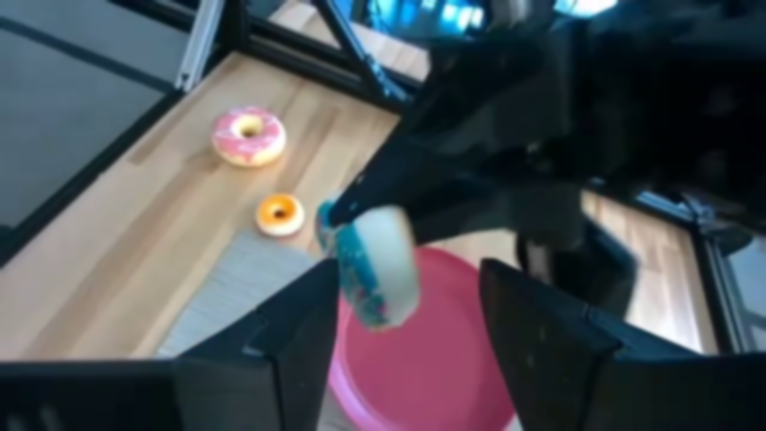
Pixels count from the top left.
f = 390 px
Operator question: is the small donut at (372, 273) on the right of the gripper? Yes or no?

no

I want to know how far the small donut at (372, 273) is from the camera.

about 4.0 inches

